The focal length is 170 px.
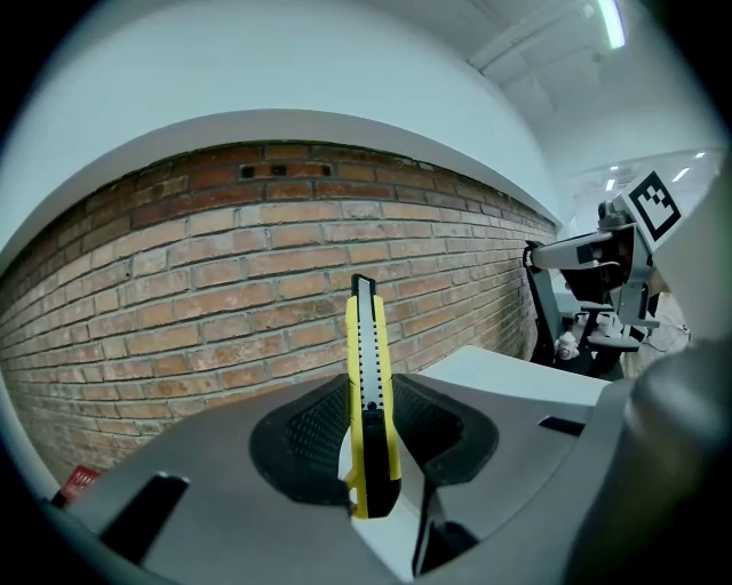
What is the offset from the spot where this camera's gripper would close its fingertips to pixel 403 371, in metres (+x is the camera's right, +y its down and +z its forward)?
(0.100, 0.187, 0.373)

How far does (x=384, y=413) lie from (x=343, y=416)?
25mm

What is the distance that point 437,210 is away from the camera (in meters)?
0.530

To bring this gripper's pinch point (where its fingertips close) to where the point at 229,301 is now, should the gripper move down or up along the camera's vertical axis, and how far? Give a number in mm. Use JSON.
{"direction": "up", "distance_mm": 34}

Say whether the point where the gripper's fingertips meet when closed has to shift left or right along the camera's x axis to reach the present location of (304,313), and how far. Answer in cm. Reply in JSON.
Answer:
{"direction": "left", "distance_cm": 14.6}

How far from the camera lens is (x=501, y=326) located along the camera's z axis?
2.405 feet

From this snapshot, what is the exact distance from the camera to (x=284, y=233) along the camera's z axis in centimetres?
34.8

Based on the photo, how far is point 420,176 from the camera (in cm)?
49.9

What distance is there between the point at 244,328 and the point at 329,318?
0.190 m

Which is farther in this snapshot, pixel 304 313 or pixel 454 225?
pixel 454 225

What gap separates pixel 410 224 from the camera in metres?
0.484

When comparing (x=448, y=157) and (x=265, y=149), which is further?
(x=448, y=157)

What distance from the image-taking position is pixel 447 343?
1.832 ft

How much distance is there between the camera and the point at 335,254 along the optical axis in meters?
0.397

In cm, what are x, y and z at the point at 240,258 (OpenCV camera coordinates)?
(-26.4, -6.9, 31.1)

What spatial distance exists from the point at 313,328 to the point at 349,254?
19.4 centimetres

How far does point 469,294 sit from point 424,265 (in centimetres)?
25.2

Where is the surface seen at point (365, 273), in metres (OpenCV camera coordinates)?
(-0.004, -0.046, 0.429)

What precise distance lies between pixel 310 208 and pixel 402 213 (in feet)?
0.846

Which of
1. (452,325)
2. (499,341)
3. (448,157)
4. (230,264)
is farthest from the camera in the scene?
(499,341)

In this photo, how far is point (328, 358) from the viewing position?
0.391m

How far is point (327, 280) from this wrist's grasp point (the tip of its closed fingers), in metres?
0.308

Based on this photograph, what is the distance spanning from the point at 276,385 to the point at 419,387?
388mm

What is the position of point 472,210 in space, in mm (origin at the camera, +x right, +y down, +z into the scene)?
(443, -340, 617)

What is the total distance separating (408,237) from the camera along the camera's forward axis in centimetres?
48.3

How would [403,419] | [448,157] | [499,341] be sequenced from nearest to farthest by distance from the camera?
1. [403,419]
2. [448,157]
3. [499,341]

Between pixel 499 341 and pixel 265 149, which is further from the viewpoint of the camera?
pixel 499 341
